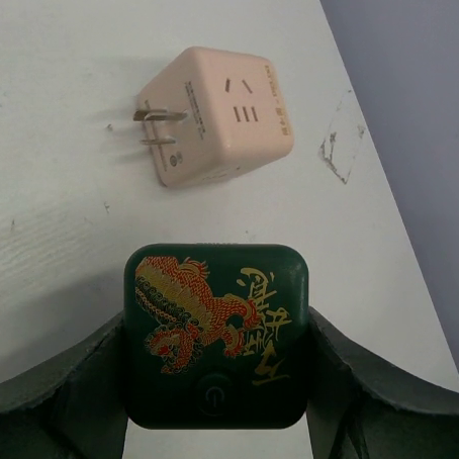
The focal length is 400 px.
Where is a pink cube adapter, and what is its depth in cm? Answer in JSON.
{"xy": [216, 111], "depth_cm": 17.8}
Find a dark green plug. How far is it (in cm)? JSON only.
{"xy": [215, 334], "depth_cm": 11.1}
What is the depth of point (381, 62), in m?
0.424
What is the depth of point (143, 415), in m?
0.083
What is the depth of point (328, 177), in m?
0.337
